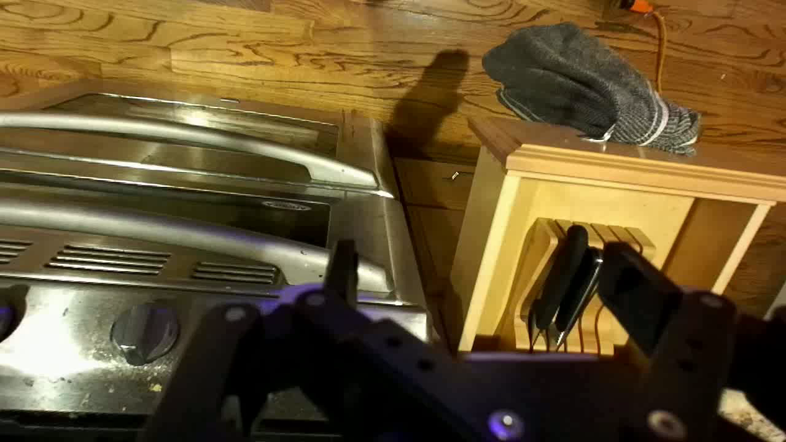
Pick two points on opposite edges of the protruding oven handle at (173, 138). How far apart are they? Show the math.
Actual size ≈ 55.4 cm
Edge pixels: (10, 111), (371, 172)
Size in the image = sqrt((371 - 10)^2 + (172 - 111)^2) = 366 px
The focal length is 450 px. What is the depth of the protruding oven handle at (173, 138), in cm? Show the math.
Depth = focal length * actual size / size in the image = 450 * 55.4 / 366 = 68.1 cm
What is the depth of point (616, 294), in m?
0.150
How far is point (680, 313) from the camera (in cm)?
10.9
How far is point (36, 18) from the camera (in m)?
1.090
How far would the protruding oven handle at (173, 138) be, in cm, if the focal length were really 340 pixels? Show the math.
Depth = focal length * actual size / size in the image = 340 * 55.4 / 366 = 51.5 cm
